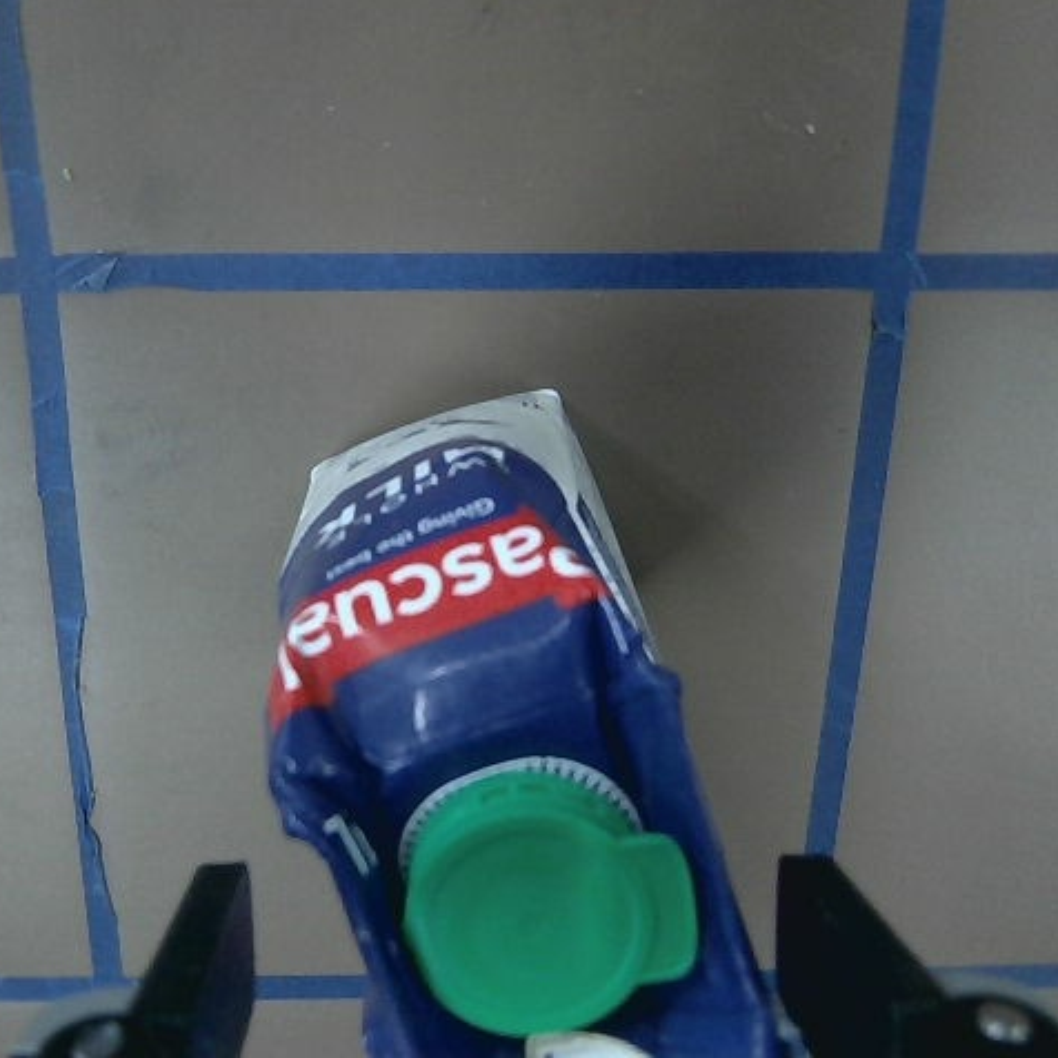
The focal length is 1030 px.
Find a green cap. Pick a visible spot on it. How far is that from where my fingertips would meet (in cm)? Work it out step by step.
Where the fingertips would meet: pixel (509, 896), depth: about 16.0 cm
Green cap: pixel (545, 907), depth: about 12.2 cm
Forward = object depth - fingertip depth = 12.2 - 16.0 = -3.8 cm
Right of the fingertips: about 0.2 cm
Down from the fingertips: about -1.2 cm
Straight-line distance = sqrt(forward^2 + right^2 + down^2) = sqrt((-3.8)^2 + 0.2^2 + (-1.2)^2) = 4.0 cm
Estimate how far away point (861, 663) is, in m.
0.322
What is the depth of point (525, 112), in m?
0.273
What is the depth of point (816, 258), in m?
0.285
